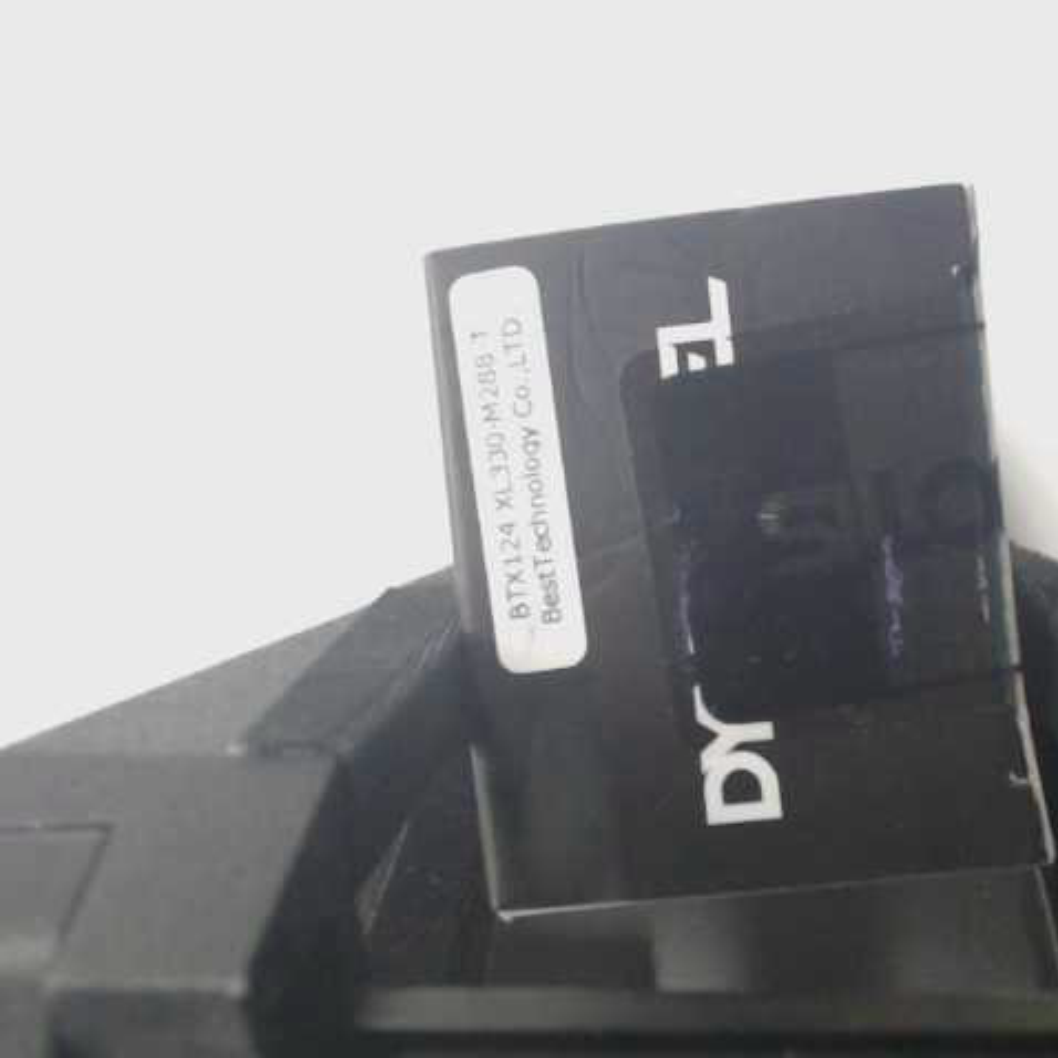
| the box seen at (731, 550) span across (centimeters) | 4.7 |
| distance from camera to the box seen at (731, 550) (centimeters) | 12.3 |
